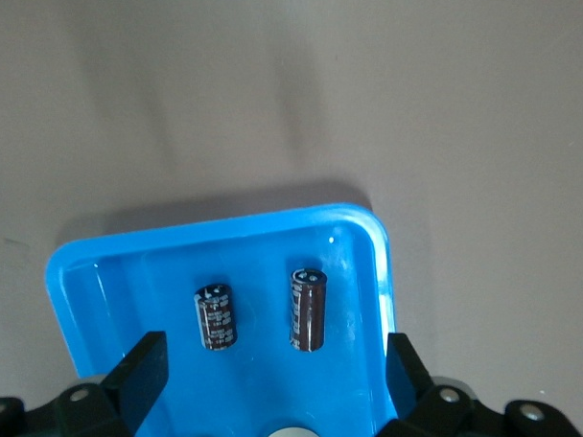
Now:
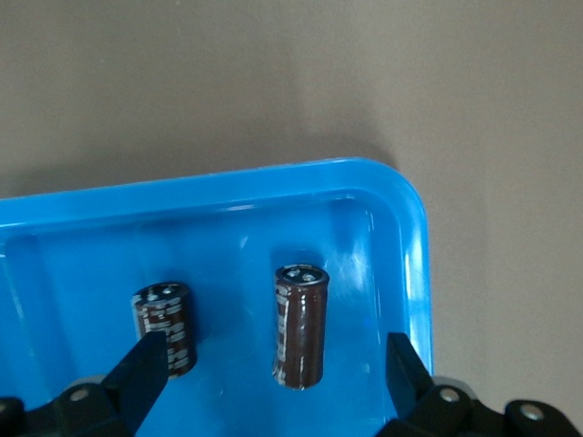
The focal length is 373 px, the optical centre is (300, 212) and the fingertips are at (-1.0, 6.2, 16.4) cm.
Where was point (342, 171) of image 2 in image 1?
[334, 212]
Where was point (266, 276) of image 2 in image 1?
[282, 276]
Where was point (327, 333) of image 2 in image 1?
[325, 314]
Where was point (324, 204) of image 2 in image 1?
[321, 229]
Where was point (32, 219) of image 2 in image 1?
[116, 250]
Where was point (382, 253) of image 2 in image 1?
[361, 260]
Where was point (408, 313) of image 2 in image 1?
[378, 300]
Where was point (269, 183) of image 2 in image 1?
[287, 222]
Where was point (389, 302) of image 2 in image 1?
[367, 292]
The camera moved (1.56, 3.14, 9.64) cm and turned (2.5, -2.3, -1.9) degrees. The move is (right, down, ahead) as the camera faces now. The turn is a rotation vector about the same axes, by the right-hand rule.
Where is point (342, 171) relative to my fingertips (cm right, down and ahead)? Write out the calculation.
Match in image 1: (334, 212)
Lens distortion: small
With the camera's turn undone = (334, 212) rotated by (-2.5, 2.3, 1.9) degrees = (349, 230)
Shift in y = 230 - 171 = 59 px
Pixels from centre = 230 - 212 = 18 px
Depth = (focal length * move down - pixels from centre * move ahead) / shift = (373 * 3.14 - 18 * 9.64) / 59 = (1171.22 - 173.52) / 59 = 997.7 / 59 = 16.9 cm
Right of the camera = (x - centre x) * depth / focal length = (342 - 300) * 16.9 / 373 = 1.9 cm
Down from the camera = (y - centre y) * depth / focal length = (171 - 212) * 16.9 / 373 = -1.9 cm
From the fingertips = (right, down, depth) - fingertips = (1.9, -1.9, 16.9) - (-1.0, 6.2, 16.4) = (2.9, -8.1, 0.5) cm
Between the fingers? no
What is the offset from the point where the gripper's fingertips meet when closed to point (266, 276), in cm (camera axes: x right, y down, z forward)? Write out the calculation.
Match in image 1: (282, 276)
Lens distortion: small
With the camera's turn undone = (282, 276) rotated by (-2.5, 2.3, 1.9) degrees = (295, 292)
Shift in x = 295 - 266 = 29 px
Pixels from centre = 295 - 300 = -5 px
Depth = (focal length * move right - pixels from centre * move ahead) / shift = (373 * 1.56 - (-5) * 9.64) / 29 = (581.88 - (-48.2)) / 29 = 630.08 / 29 = 21.7 cm
Right of the camera = (x - centre x) * depth / focal length = (266 - 300) * 21.7 / 373 = -2.0 cm
Down from the camera = (y - centre y) * depth / focal length = (276 - 212) * 21.7 / 373 = 3.7 cm
From the fingertips = (right, down, depth) - fingertips = (-2.0, 3.7, 21.7) - (-1.0, 6.2, 16.4) = (-1.0, -2.5, 5.3) cm
Between the fingers? no
